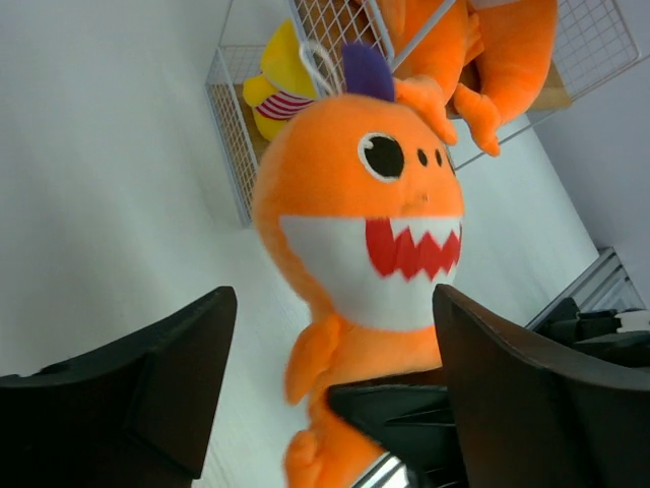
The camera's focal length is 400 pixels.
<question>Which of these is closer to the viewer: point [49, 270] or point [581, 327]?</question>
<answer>Point [49, 270].</answer>
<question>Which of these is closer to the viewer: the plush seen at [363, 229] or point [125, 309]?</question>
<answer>The plush seen at [363, 229].</answer>
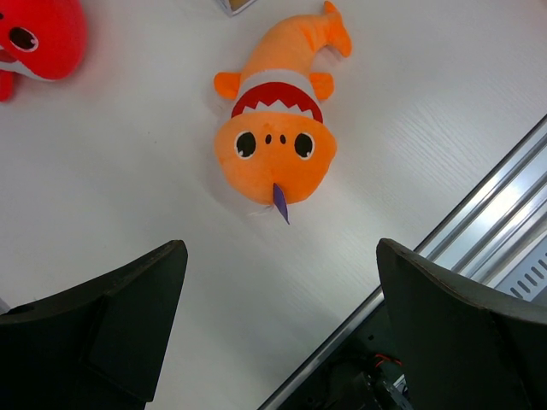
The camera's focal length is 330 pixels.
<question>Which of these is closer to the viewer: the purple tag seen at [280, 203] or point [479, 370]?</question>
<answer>Point [479, 370].</answer>
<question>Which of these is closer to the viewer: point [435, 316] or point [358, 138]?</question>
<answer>Point [435, 316].</answer>
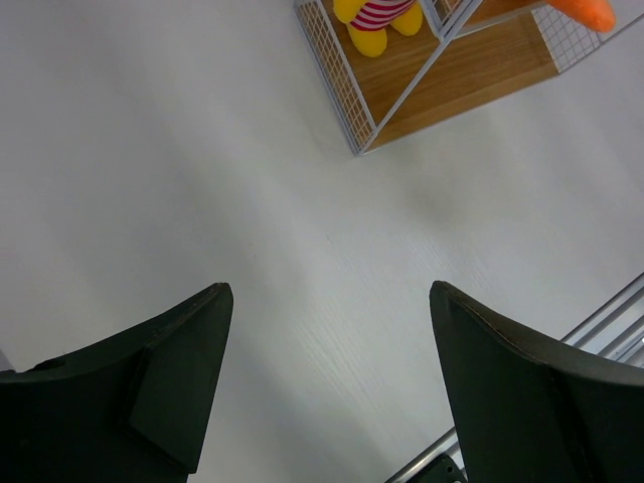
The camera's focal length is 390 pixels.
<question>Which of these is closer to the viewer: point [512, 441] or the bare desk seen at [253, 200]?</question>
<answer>Point [512, 441].</answer>
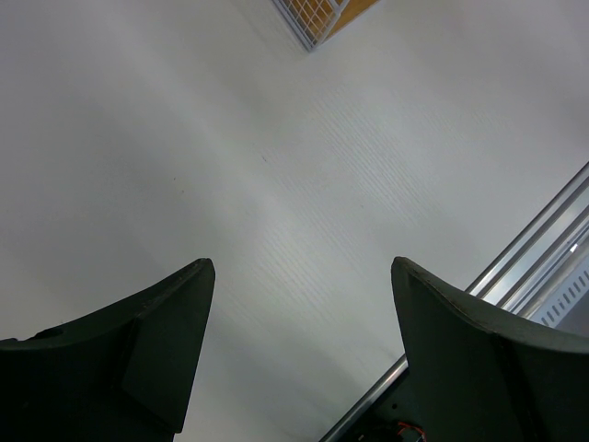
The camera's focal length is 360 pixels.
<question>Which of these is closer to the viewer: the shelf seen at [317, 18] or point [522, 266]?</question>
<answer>The shelf seen at [317, 18].</answer>
